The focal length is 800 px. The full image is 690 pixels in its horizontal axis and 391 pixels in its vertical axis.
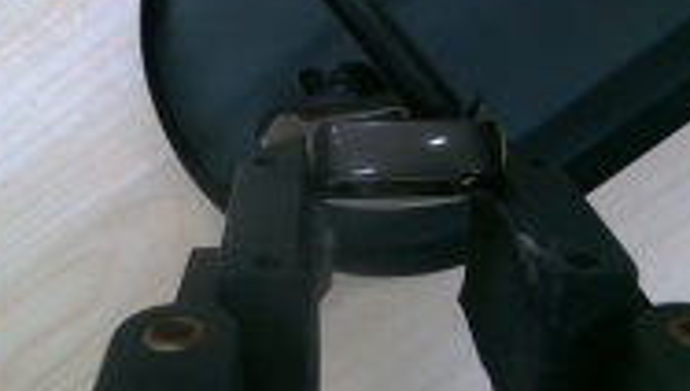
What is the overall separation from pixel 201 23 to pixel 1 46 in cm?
6.4

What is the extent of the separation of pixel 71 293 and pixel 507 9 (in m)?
0.17

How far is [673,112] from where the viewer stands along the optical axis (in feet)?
0.88

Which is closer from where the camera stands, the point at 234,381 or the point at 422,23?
the point at 234,381

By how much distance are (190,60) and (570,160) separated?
13.2 cm

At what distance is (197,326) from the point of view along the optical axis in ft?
0.23

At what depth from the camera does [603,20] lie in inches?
10.56

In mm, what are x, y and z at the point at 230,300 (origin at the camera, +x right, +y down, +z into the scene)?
(-11, 10, 75)

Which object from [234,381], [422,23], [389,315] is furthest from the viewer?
[389,315]

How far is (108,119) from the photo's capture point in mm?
257

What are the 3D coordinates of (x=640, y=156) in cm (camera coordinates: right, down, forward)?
(9.7, -1.3, 26.7)

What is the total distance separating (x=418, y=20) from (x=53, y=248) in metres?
0.14

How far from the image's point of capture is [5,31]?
24.8cm

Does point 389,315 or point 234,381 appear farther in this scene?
point 389,315

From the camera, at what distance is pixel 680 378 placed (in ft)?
0.22

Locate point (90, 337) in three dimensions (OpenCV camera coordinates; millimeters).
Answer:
(-87, 48, 272)

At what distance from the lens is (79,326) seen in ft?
0.89

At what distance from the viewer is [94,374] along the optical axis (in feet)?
0.90

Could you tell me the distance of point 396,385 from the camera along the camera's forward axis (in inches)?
11.35

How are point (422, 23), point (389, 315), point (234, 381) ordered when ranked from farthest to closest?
point (389, 315), point (422, 23), point (234, 381)

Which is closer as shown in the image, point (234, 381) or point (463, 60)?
point (234, 381)

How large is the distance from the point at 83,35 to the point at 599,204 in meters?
0.18

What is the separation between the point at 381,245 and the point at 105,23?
0.12m
